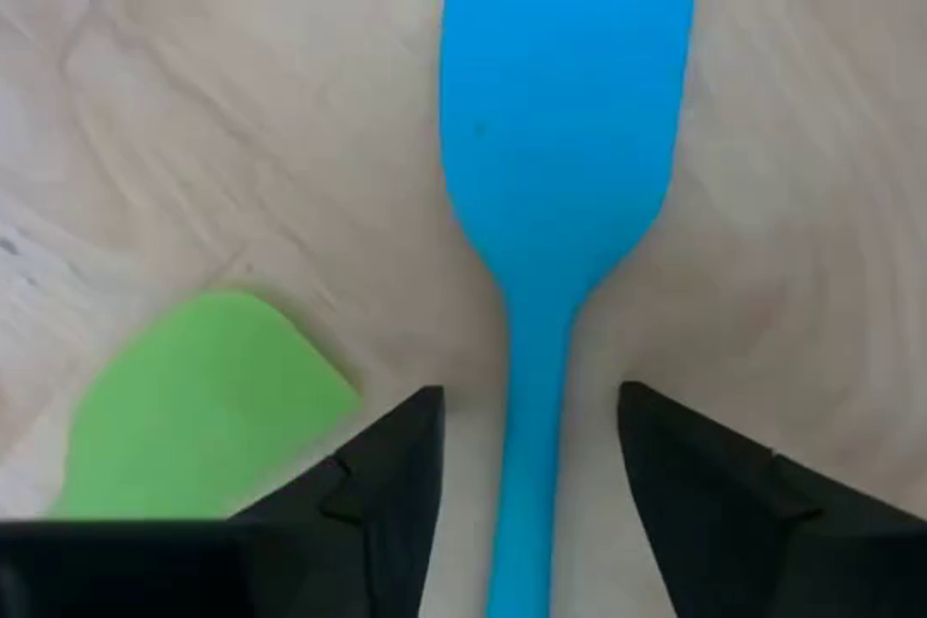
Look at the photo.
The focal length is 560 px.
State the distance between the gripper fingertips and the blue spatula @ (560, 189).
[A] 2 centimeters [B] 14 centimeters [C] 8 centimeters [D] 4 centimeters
D
